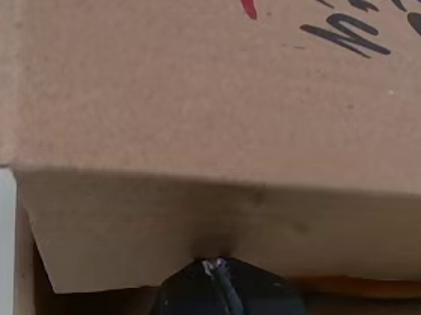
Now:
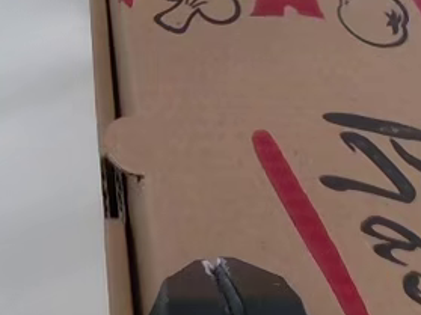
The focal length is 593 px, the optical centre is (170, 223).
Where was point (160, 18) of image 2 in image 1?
out of view
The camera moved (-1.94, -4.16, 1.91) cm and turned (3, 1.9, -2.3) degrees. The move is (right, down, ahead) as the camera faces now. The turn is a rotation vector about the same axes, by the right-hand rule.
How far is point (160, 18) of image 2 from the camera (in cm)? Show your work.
Same point in image 1: out of view, so can't triangulate
Depth: about 14.0 cm
